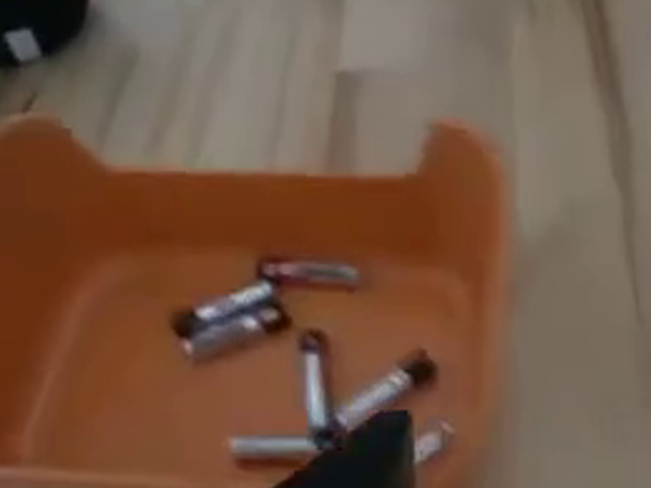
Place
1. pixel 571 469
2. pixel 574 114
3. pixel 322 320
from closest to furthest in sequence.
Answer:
pixel 571 469 < pixel 322 320 < pixel 574 114

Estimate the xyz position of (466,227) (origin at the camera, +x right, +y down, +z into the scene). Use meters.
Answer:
(0.055, -0.006, 0.315)

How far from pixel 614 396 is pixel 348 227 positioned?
128 millimetres

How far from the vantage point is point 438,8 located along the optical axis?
452 millimetres

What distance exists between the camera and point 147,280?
37.3 centimetres

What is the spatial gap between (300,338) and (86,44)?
0.796ft

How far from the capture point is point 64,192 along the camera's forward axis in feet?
1.158

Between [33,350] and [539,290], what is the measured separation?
0.206 meters

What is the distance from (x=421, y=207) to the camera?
32.6 cm

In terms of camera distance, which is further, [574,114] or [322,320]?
[574,114]

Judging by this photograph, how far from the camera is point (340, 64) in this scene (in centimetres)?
44.0

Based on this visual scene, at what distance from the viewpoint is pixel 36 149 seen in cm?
34.0

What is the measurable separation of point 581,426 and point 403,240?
106 mm

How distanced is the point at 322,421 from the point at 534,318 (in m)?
0.095

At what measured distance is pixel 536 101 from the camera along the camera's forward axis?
0.398 meters

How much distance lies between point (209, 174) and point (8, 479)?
13.9 cm

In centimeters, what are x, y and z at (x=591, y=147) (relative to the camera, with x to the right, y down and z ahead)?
(12.6, -4.6, 37.3)

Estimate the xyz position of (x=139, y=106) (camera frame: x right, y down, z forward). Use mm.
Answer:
(-92, -69, 448)

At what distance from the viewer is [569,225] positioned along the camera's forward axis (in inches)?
13.72

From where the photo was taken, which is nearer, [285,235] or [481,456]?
[481,456]

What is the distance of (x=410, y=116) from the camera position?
0.407 metres

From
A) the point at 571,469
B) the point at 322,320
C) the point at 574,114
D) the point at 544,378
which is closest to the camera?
the point at 571,469

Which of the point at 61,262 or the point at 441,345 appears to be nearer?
the point at 441,345
